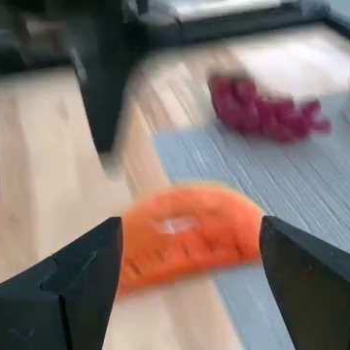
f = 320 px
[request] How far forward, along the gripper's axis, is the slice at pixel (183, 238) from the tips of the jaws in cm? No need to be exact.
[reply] 11 centimeters
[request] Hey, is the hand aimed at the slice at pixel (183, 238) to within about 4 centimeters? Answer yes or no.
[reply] No
